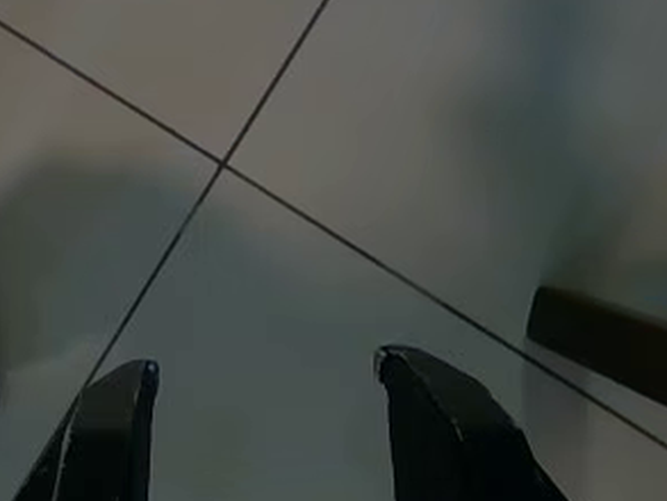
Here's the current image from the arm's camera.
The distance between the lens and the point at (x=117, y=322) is 65.2 centimetres.
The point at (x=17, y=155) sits 62.4 centimetres from the camera.
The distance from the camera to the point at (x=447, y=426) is 9.0 centimetres.
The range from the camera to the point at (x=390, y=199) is 68.9 centimetres.
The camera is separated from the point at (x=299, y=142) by 66.8 centimetres.
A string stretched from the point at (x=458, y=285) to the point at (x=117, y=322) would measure 25.6 centimetres.
